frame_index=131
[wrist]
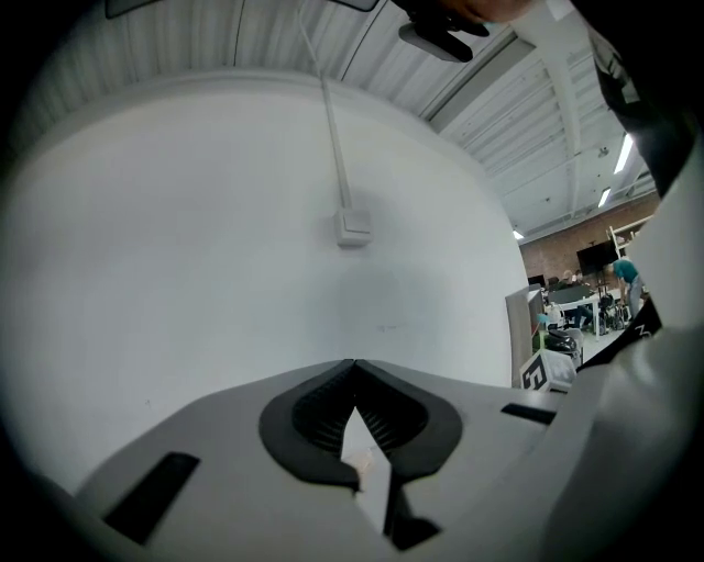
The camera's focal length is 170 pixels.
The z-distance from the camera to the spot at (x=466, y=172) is 103 centimeters.
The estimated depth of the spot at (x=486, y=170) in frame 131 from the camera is 155 centimeters.
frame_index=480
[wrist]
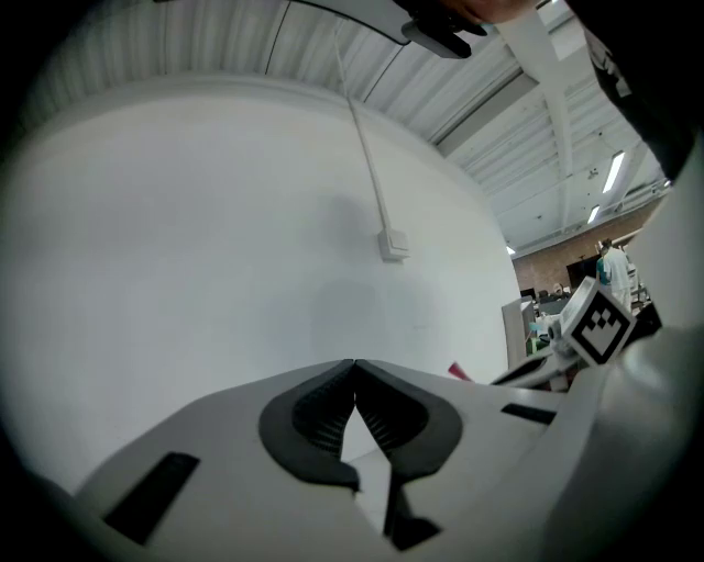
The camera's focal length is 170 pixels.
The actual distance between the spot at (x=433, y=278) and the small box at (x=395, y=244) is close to 24 centimeters.
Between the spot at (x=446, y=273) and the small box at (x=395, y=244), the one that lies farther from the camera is the spot at (x=446, y=273).
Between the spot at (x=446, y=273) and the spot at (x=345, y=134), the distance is 76 centimeters.
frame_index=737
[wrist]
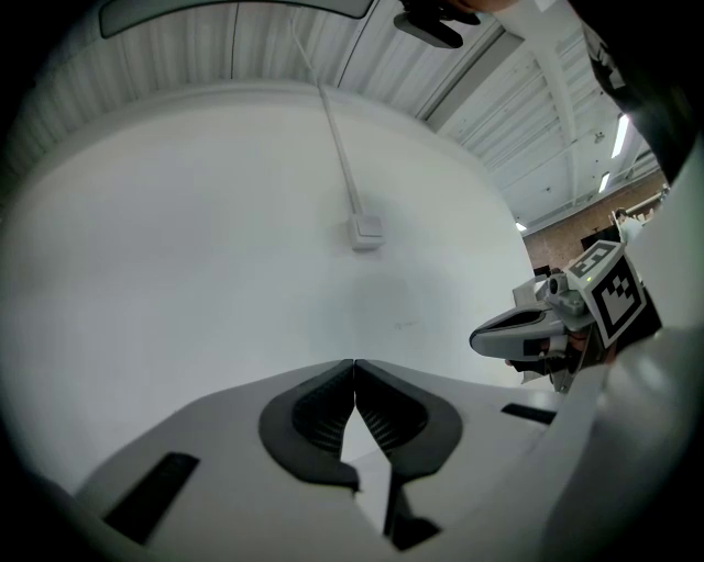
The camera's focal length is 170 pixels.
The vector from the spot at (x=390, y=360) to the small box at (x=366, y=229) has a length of 34 centimeters.
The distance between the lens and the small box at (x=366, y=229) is 41 centimeters.
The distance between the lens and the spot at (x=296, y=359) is 31 centimeters.
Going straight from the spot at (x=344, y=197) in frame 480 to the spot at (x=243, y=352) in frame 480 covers 49 centimeters.
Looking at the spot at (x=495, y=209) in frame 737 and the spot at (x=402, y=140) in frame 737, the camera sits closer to the spot at (x=402, y=140) in frame 737.
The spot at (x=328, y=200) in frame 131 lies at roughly 42 centimeters from the camera.
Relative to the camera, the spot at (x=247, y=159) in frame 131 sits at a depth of 35 centimeters.
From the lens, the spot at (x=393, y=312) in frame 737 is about 43 centimeters away.
